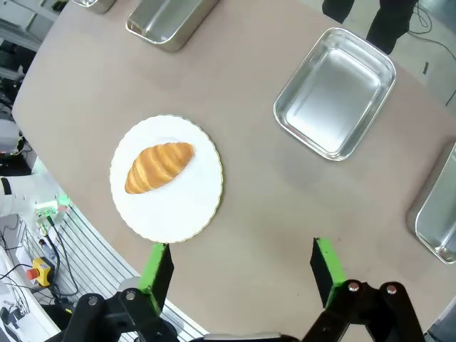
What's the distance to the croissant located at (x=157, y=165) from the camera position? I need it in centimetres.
41.1 centimetres.
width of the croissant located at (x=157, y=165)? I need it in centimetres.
6.5 centimetres.
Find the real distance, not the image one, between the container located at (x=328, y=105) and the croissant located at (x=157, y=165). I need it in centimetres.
29.2 centimetres.
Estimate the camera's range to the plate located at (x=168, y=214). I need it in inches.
16.7 inches.
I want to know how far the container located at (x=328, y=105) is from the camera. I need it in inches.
14.7 inches.
